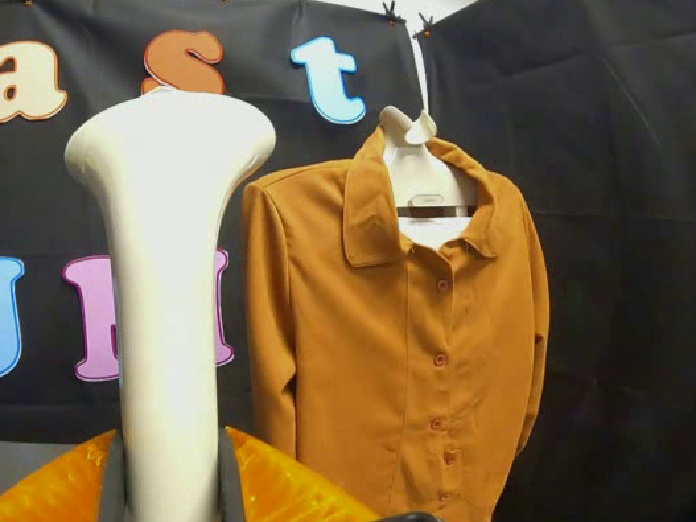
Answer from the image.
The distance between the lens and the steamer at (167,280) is 12.4cm.
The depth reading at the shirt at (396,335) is 46.5cm.
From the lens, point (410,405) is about 47.2cm away.
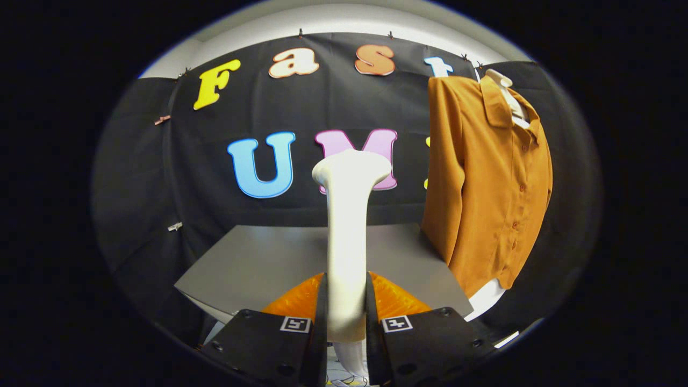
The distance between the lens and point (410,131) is 73.1cm.
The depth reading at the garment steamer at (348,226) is 13.9cm.
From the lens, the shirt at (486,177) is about 23.5cm away.
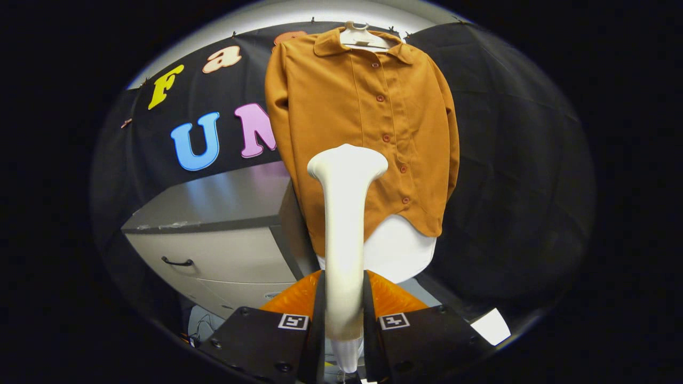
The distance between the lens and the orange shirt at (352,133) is 31.5cm.
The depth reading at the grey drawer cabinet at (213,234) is 20.8cm.
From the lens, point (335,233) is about 13.4cm away.
